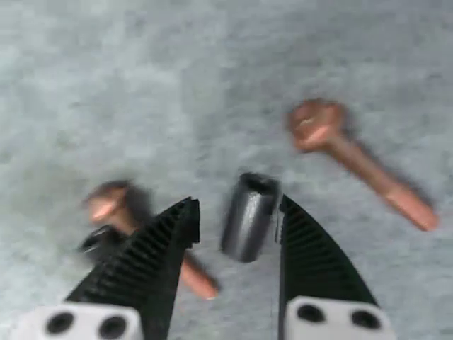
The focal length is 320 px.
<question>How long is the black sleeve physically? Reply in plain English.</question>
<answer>0.036 metres.</answer>
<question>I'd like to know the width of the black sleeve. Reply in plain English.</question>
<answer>Close to 0.017 metres.</answer>
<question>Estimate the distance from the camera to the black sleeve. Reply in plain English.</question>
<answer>Roughly 0.122 metres from the viewpoint.</answer>
